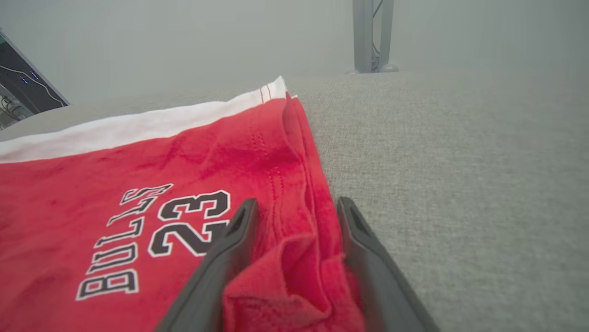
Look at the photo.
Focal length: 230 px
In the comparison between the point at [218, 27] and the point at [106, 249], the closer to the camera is the point at [106, 249].
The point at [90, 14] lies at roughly 50.4 centimetres from the camera.
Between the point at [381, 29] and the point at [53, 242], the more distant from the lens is the point at [381, 29].
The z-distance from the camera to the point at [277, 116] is 11.4 centimetres.
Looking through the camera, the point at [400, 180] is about 10.4 centimetres away.
